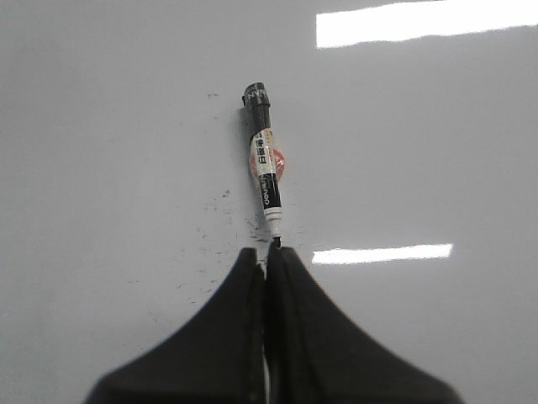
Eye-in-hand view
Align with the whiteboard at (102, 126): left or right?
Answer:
Left.
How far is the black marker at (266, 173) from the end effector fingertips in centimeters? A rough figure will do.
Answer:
Approx. 22 centimeters.
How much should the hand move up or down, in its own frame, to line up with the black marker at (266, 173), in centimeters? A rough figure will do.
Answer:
Down by 4 centimeters.
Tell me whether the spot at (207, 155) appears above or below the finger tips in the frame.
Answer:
Above.
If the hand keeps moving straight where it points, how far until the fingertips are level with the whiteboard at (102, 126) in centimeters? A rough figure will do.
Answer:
Approx. 27 centimeters.
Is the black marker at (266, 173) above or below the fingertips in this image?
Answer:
Above.
